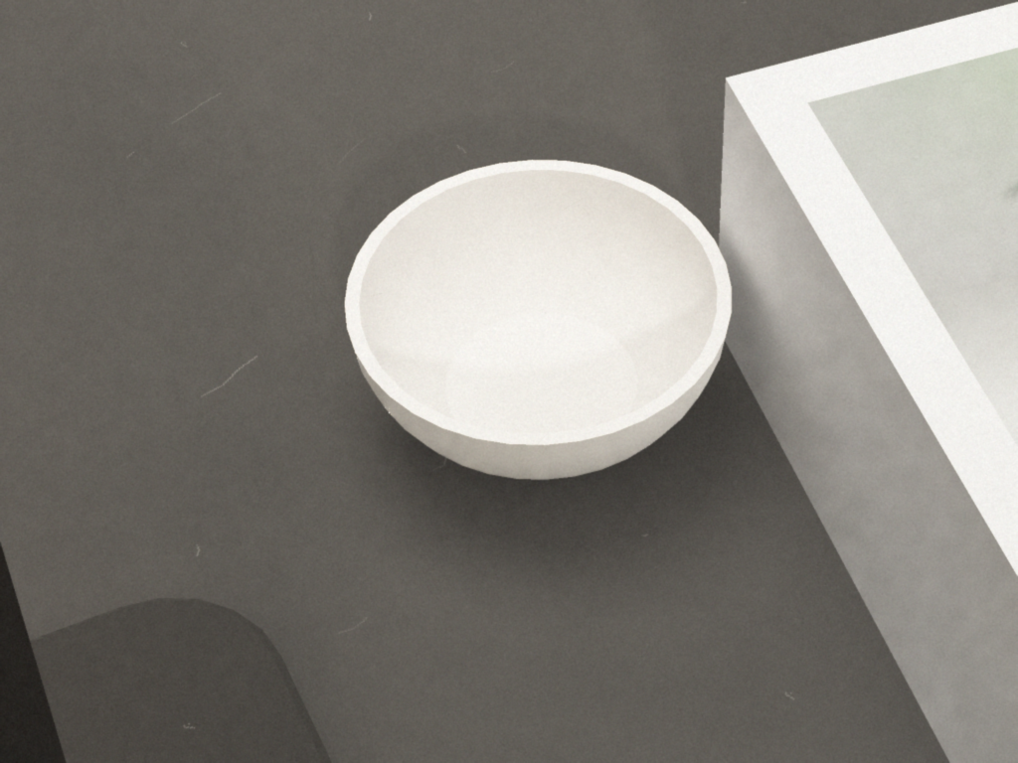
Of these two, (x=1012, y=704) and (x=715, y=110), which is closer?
(x=1012, y=704)

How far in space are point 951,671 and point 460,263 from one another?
0.502ft

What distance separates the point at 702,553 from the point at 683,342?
0.162 ft

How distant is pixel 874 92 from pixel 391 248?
111 millimetres

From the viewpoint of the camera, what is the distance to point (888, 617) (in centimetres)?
52.7

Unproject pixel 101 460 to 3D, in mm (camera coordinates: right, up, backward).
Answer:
(-89, -17, -571)

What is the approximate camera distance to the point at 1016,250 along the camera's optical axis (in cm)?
58.7

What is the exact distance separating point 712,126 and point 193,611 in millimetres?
187

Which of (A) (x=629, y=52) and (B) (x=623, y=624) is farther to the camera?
(A) (x=629, y=52)

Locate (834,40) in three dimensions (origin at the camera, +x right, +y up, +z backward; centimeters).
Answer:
(8.1, 8.5, -65.2)

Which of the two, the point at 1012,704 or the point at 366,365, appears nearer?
the point at 1012,704

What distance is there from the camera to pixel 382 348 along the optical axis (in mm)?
566

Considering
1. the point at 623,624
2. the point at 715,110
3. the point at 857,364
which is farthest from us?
the point at 715,110

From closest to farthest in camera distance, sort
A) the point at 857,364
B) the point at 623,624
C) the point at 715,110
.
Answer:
the point at 857,364
the point at 623,624
the point at 715,110

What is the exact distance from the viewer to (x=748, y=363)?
575mm

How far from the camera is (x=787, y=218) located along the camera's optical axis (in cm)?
52.0

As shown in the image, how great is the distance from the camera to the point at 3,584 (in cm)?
29.8

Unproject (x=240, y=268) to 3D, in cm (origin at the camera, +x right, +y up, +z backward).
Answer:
(-6.2, 2.6, -60.8)

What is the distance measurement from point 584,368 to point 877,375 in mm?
101

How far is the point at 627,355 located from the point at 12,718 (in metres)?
0.282

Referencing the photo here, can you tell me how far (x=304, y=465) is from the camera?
0.568 metres

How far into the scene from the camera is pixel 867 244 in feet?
1.649

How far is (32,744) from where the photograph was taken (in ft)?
1.054
